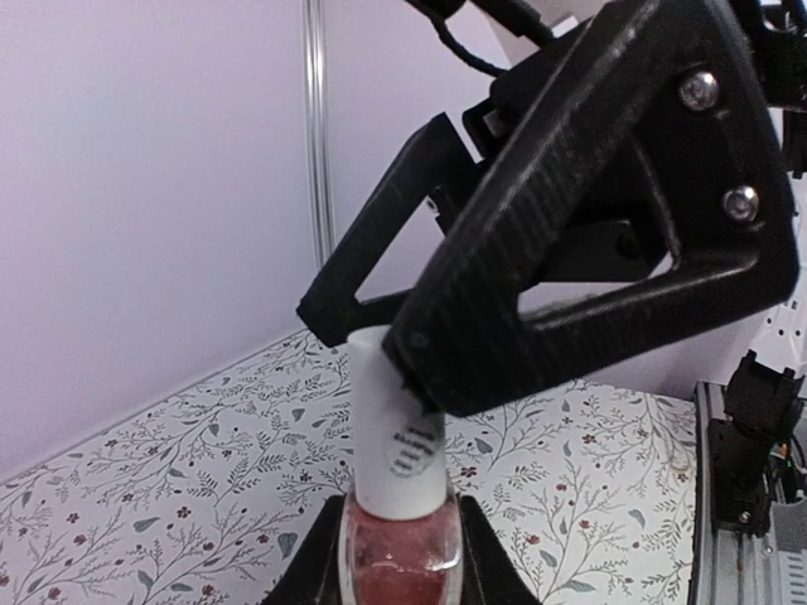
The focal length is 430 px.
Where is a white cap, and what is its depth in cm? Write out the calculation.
Pixel: (399, 441)
Opposite edges: (353, 425), (444, 420)
Size in the image = sqrt((444 - 353)**2 + (425 - 420)**2) = 91 px
True size ~ 1.5 cm
Distance from the camera = focal length * true size / size in the image = 430 * 1.5 / 91 = 7.1 cm
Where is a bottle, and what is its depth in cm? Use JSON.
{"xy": [401, 528], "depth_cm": 6.7}
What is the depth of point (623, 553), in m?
0.31
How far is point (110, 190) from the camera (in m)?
0.50
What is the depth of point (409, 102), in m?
0.69
